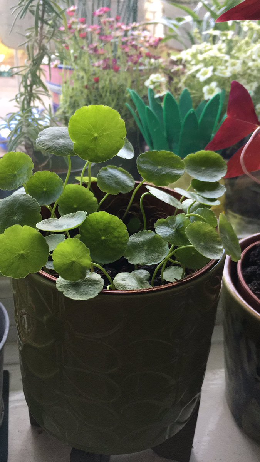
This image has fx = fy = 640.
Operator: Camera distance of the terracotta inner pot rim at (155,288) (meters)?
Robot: 0.440 metres
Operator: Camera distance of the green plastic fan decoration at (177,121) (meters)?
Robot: 0.704 metres
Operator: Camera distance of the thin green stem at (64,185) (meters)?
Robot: 0.496 metres
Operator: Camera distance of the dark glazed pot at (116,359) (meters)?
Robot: 0.458 metres
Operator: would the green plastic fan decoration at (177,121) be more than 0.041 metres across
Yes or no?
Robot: Yes
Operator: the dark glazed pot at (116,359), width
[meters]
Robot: 0.142 metres
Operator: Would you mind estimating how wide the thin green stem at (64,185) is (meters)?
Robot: 0.002 metres
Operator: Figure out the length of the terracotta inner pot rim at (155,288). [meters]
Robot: 0.129 metres
